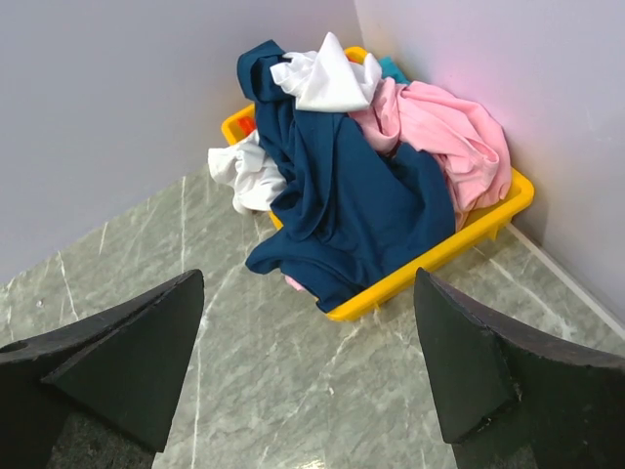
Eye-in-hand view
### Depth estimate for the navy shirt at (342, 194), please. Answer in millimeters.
Maybe 404 millimeters.

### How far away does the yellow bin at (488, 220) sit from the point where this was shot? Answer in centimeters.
About 37.8 centimeters from the camera.

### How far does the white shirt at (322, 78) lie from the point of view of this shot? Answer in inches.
16.4 inches or so.

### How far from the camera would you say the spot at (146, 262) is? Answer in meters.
I'd say 0.562 meters.

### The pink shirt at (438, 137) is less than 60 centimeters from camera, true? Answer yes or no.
yes

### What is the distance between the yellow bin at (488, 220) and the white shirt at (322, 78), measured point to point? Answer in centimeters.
Roughly 22.9 centimeters.

